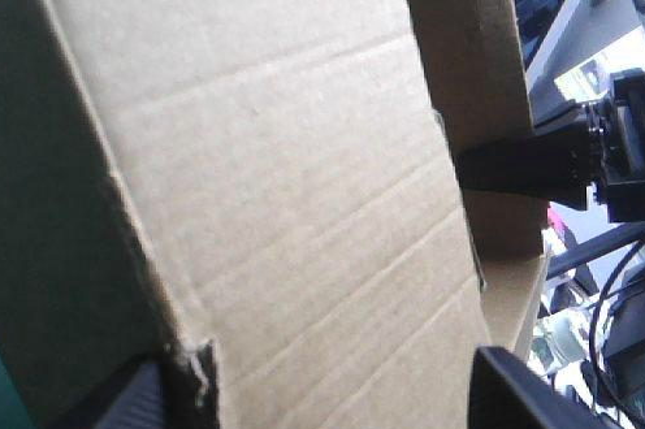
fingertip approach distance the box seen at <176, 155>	1.3 centimeters
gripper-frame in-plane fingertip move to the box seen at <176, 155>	2.6 centimeters left, 4.3 centimeters up
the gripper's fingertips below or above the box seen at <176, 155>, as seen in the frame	below
